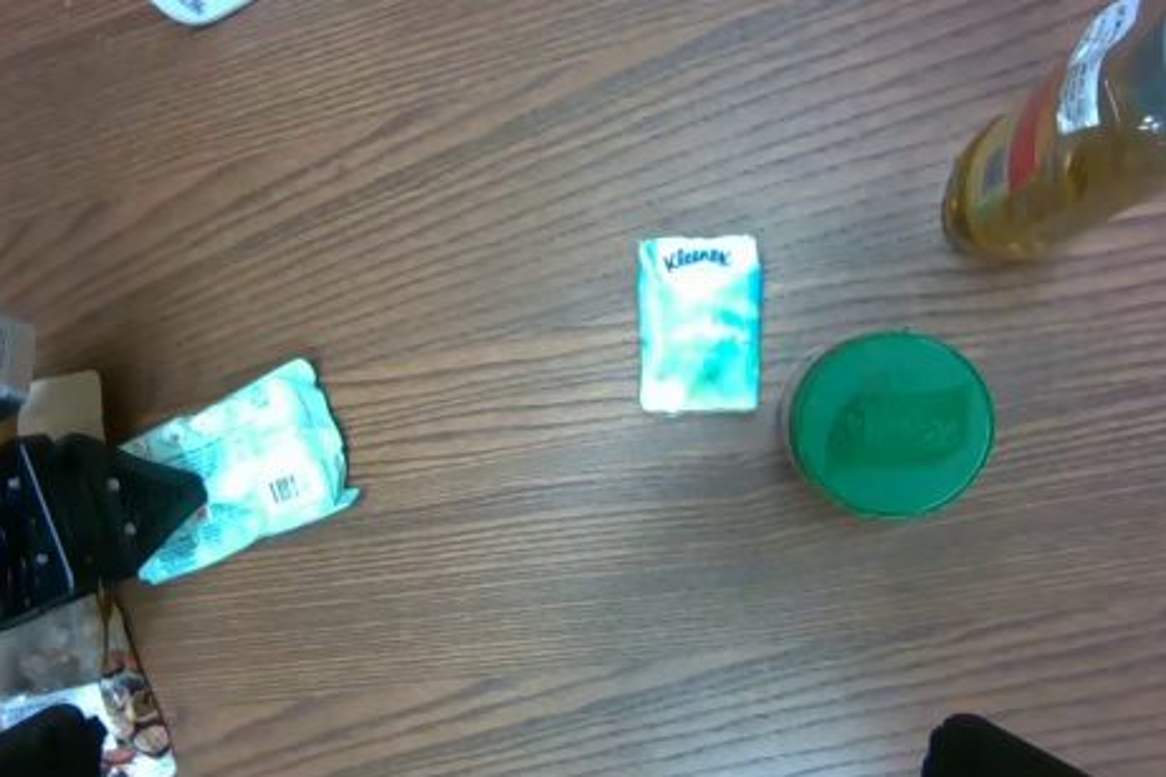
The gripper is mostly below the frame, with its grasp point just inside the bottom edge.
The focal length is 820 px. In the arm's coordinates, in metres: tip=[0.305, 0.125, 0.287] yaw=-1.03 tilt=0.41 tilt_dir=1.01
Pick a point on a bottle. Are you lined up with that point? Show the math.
Bottle: pixel (1129, 115)
Where the gripper would land: (659, 484)
Error right in the image ≈ 0.128 m
Error up in the image ≈ 0.116 m
Image right, in the arm's axes = (cos(yaw), sin(yaw)) = (cos(-1.03), sin(-1.03)) = (0.515, -0.857)
Image up, in the arm's axes = (-sin(yaw), cos(yaw)) = (0.857, 0.515)
Move = error right * image right + error up * image up = 0.128 * (0.515, -0.857) + 0.116 * (0.857, 0.515) = (0.165, -0.050) m
New position = tip + move = (0.305, 0.125) + (0.165, -0.050) = (0.470, 0.075) m
Length of the move = sqrt(0.165^2 + (-0.050)^2) = 0.172 m
Lined up (within 0.02 m)? 0.172 >= 0.02, so no
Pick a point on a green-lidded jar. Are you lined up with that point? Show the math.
Green-lidded jar: pixel (886, 406)
Where the gripper would land: (659, 484)
Error right in the image ≈ 0.081 m
Error up in the image ≈ 0.039 m
Image right, in the arm's axes = (cos(yaw), sin(yaw)) = (cos(-1.03), sin(-1.03)) = (0.515, -0.857)
Image up, in the arm's axes = (-sin(yaw), cos(yaw)) = (0.857, 0.515)
Move = error right * image right + error up * image up = 0.081 * (0.515, -0.857) + 0.039 * (0.857, 0.515) = (0.075, -0.049) m
New position = tip + move = (0.305, 0.125) + (0.075, -0.049) = (0.380, 0.076) m
Length of the move = sqrt(0.075^2 + (-0.049)^2) = 0.090 m
Lined up (within 0.02 m)? 0.090 >= 0.02, so no
